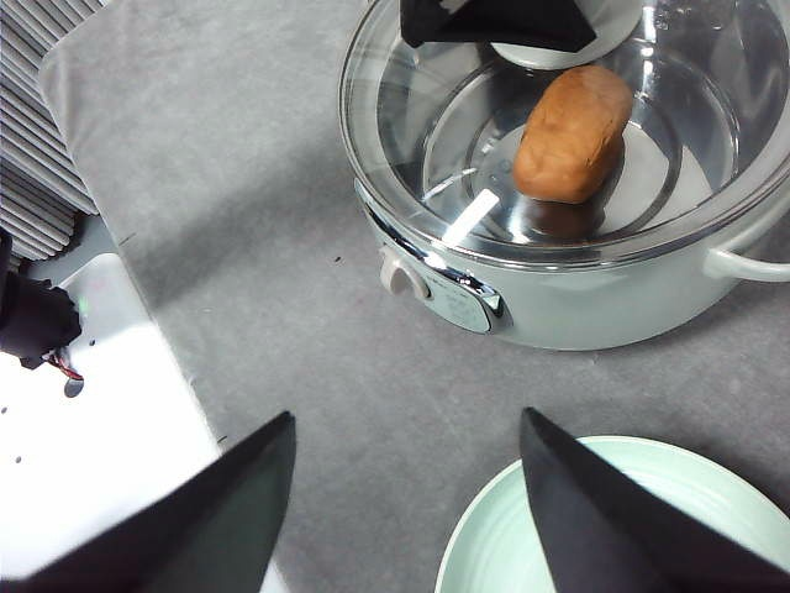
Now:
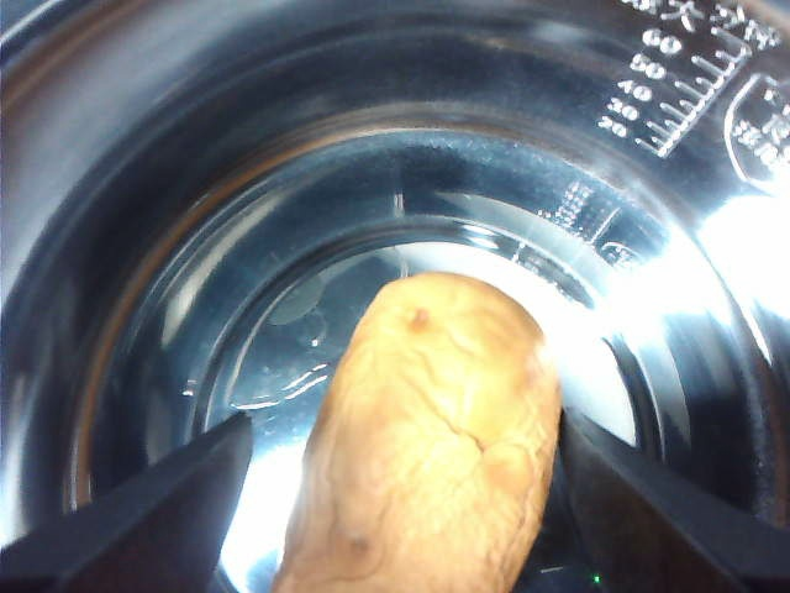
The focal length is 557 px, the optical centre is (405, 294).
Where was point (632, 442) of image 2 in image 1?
[669, 167]
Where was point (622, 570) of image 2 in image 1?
on the gripper
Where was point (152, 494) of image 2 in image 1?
on the gripper
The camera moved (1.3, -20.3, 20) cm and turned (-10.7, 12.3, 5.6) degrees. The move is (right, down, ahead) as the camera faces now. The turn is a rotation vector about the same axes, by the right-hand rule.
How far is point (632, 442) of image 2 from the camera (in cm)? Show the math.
Match in image 1: (669, 167)
Lens distortion: small
With the camera's turn undone = (669, 167) rotated by (10.7, -12.3, -5.6) degrees = (528, 45)
Disparity in y = 45 - 442 = -397 px
Pixels from centre = 45 - 294 = -249 px
Depth = (focal length × move down - pixels from centre × move ahead) / disparity = (557 × (-20.3) - (-249) × 20) / (-397) = (-11307.1 - (-4980)) / (-397) = -6327.1 / (-397) = 15.9 cm
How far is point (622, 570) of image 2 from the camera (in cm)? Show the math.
Match in image 1: it moves with the camera, so can't triangulate
Estimated depth ≈ 9.8 cm
